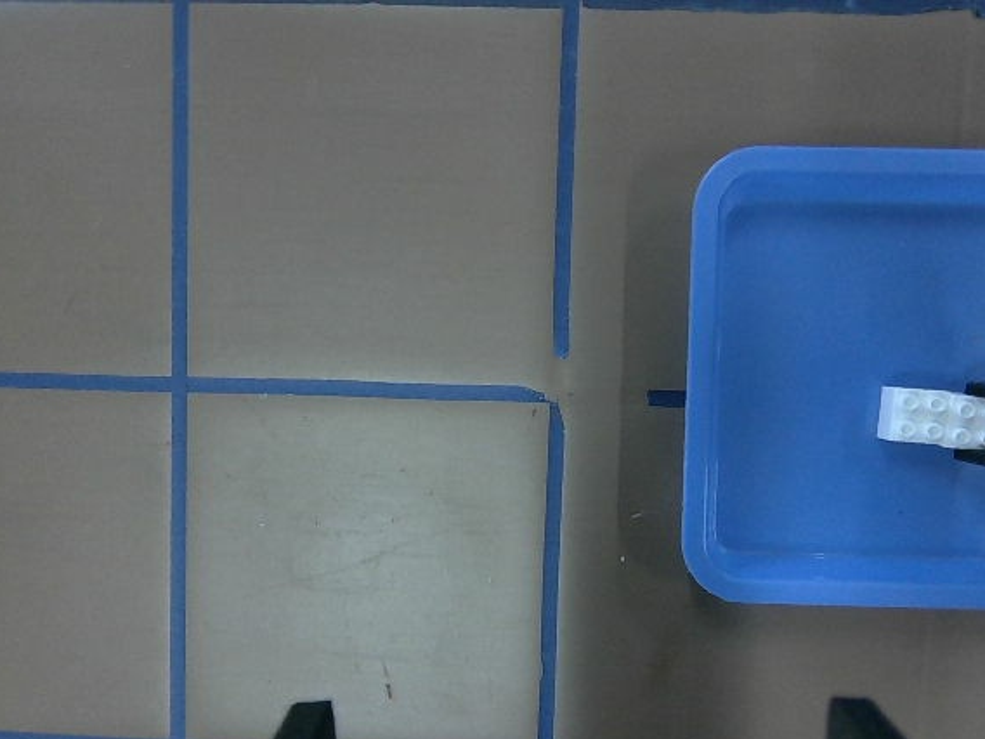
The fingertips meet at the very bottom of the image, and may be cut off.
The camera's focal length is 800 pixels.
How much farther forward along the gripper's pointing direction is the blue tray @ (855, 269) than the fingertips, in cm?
34.8cm
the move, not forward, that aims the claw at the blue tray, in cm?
18.8cm right, 11.1cm up
